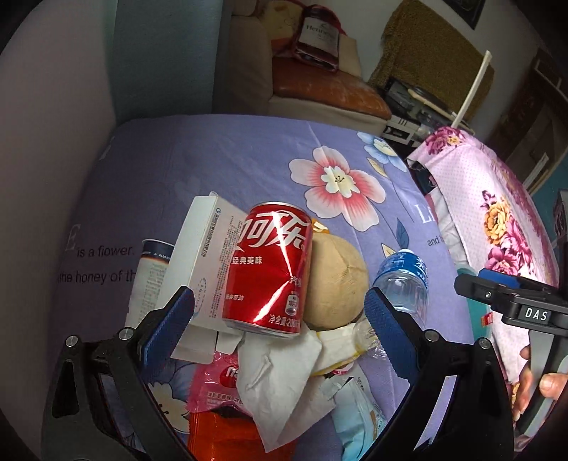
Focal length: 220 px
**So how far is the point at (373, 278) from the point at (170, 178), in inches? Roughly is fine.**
12 in.

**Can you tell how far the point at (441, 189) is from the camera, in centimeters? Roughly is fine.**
61 cm.

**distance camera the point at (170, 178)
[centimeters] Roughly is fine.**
27 cm.

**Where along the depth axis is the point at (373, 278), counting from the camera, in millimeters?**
251 mm.

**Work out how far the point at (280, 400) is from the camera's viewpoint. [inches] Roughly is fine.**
5 in.

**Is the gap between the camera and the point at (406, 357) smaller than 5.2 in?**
Yep.

